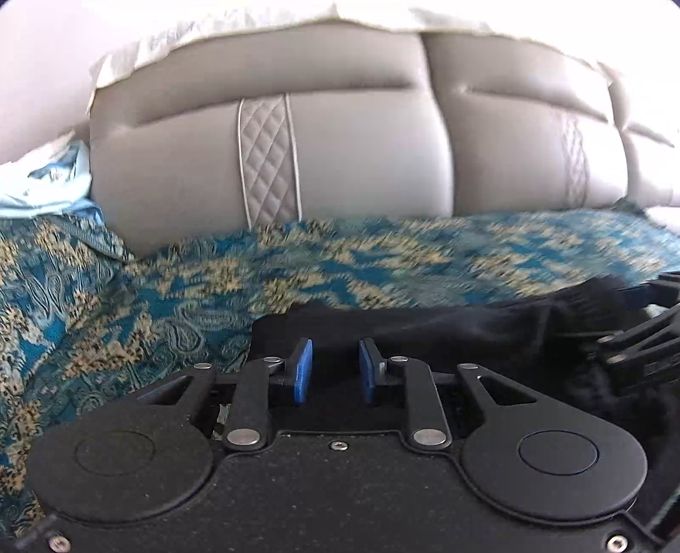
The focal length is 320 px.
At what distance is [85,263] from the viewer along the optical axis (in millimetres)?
372

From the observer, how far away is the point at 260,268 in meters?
0.37

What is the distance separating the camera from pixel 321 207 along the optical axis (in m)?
0.49

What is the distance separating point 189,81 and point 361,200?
37.3cm

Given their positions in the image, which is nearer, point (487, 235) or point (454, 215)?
point (487, 235)

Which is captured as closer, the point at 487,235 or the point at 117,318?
the point at 117,318

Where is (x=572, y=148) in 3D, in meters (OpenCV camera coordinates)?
(0.528, -0.272, 0.535)

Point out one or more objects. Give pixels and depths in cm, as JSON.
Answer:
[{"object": "patterned bedspread", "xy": [127, 297], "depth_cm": 33.0}]

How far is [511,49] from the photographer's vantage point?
0.50 metres

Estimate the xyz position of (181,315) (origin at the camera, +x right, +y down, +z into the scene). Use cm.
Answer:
(-15.7, 4.6, 28.9)

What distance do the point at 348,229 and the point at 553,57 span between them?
0.69 m

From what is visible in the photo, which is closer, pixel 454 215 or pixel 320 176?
pixel 320 176

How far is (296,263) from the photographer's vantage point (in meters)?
0.37

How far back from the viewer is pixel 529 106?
527 millimetres

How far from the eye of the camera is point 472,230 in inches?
16.67

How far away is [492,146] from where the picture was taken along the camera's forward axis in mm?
527

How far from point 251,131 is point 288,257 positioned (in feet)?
0.73

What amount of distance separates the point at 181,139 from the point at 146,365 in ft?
1.24
